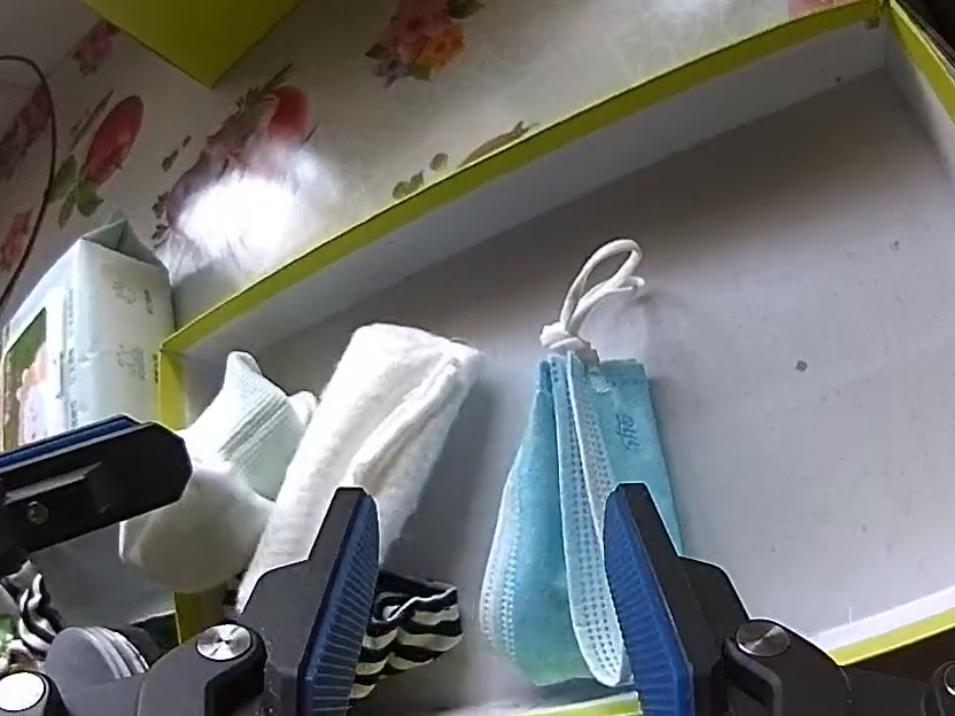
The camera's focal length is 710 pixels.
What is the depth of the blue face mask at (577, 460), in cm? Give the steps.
Real span ≈ 3.9 cm
Endpoints: (519, 448), (668, 480)
Span in the image = √((668 - 519)² + (480 - 448)²) = 152 px
Depth = focal length · real span / span in the image = 710 · 3.9 / 152 = 18.2 cm
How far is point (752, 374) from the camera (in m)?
0.18
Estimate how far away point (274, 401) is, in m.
0.22
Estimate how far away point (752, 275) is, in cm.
18.8
